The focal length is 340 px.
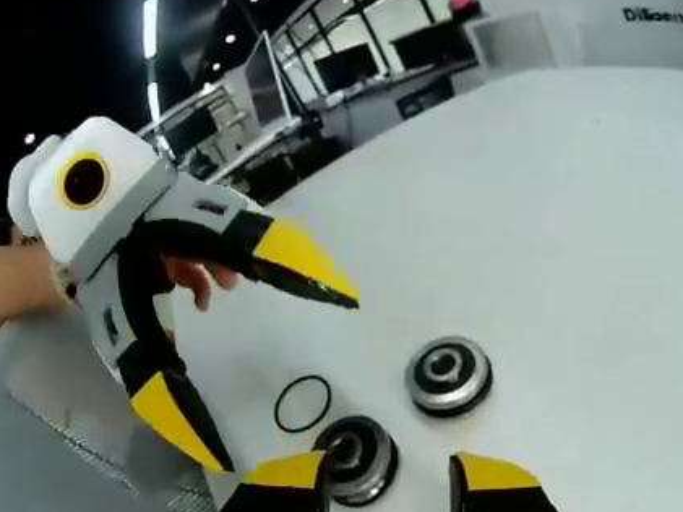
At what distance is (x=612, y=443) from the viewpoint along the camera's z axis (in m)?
0.09

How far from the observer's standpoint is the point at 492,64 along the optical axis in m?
1.48

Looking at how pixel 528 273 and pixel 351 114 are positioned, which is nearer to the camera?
pixel 528 273

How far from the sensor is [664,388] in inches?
3.75

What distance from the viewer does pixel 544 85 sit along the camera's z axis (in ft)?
2.13

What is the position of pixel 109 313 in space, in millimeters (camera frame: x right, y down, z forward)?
(-116, 25, 140)

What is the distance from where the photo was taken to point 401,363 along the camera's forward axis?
0.19 m

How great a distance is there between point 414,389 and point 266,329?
175mm

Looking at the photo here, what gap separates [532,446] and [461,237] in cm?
18.8

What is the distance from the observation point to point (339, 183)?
564mm

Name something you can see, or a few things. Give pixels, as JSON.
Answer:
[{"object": "loose black rubber ring", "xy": [302, 404]}]

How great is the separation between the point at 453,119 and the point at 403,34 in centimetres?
336.4

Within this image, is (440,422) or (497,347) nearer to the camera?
(440,422)

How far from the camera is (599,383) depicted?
11.9cm

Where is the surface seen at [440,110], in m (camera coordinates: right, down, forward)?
(0.229, -0.361, 0.761)

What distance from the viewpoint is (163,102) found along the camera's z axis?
4.47 metres

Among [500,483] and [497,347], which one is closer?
[500,483]

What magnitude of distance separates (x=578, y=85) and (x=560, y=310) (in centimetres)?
70.1
